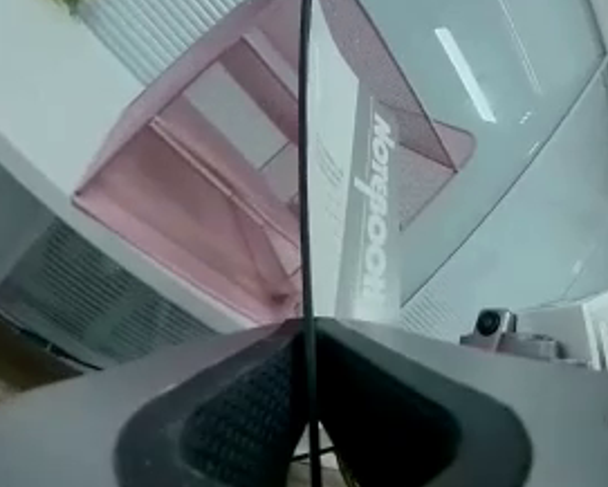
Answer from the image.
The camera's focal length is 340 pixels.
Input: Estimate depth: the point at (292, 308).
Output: 0.366 m
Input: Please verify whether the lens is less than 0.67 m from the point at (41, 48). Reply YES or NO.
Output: YES
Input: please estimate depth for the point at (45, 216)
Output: 0.737 m
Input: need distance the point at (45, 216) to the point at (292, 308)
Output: 0.740 m
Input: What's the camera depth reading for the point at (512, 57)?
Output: 0.917 m
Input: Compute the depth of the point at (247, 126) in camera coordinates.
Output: 0.773 m
